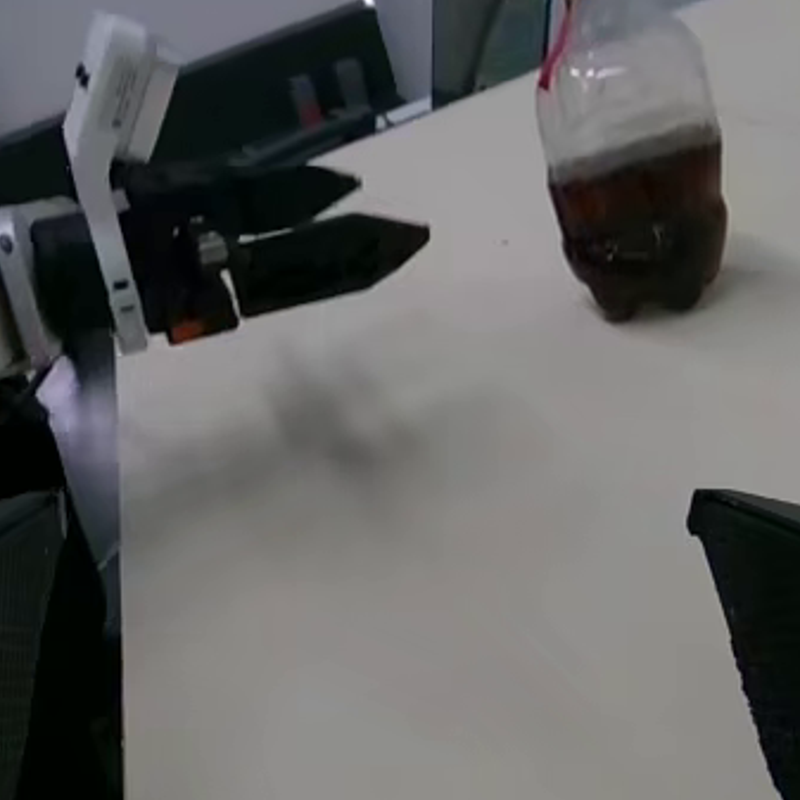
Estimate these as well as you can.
Operator: The drink narrower than 4 cm?
Robot: No
Operator: camera frame: the location of the drink at pixel (642, 212) relative to the bottle at pixel (632, 136), as left/right, up/down, forward/back distances? Use centimetres. Use signs: + is right and down and forward.
Robot: [0.9, 2.8, 1.3]
